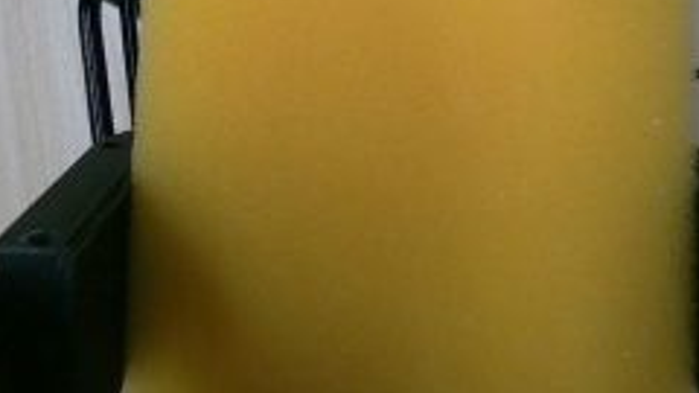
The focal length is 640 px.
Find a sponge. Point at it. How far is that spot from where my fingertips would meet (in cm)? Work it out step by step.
Where the fingertips would meet: at (378, 153), depth ≈ 11.2 cm
Sponge: at (412, 59), depth ≈ 7.1 cm
Ahead = object depth - fingertip depth = 7.1 - 11.2 = -4.1 cm
Right of the fingertips ≈ 0.1 cm
Down from the fingertips ≈ -1.3 cm
Total distance = √(ahead² + right² + down²) = √((-4.1)² + 0.1² + (-1.3)²) = 4.3 cm
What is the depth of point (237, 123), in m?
0.072
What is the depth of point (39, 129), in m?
0.170
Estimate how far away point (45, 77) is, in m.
0.170
